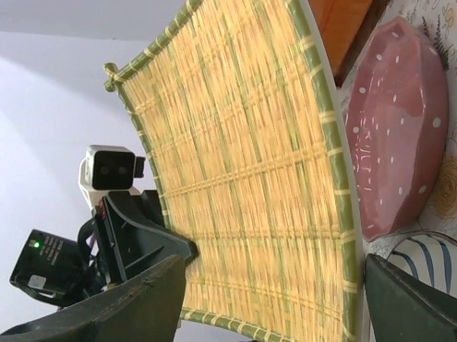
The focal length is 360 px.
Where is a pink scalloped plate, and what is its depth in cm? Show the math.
Position in the image: (398, 128)
Endpoints: (396, 17), (396, 230)
Span in pixels = 230 - 17 = 213 px
Real span ≈ 17.1 cm
Depth = focal length × real span / span in pixels = 360 × 17.1 / 213 = 28.9 cm
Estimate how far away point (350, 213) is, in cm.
14.1
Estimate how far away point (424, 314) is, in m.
0.088
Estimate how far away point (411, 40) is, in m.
0.263
